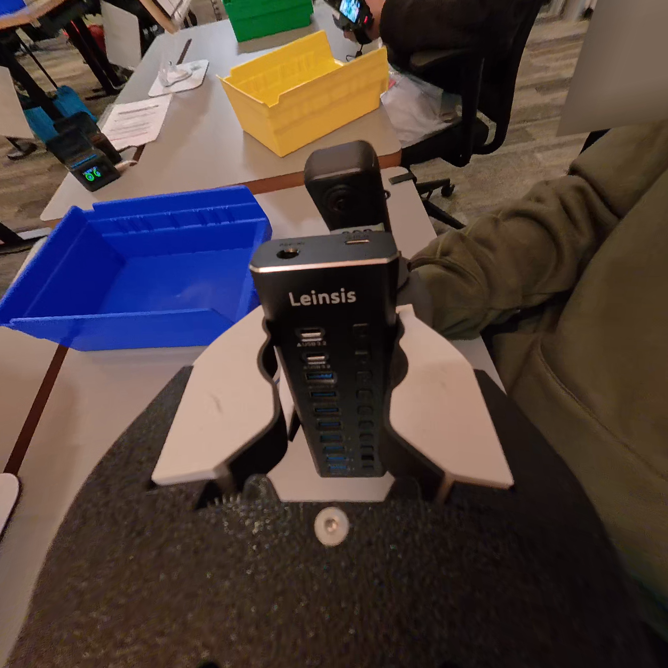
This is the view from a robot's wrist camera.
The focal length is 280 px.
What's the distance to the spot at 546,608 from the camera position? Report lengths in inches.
about 1.6 inches

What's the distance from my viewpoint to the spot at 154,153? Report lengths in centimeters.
about 66.5 centimeters

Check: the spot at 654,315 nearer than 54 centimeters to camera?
yes

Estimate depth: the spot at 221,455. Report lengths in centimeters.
about 6.4 centimeters

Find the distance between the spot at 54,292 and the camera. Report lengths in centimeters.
about 39.0 centimeters

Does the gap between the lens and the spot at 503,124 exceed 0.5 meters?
yes

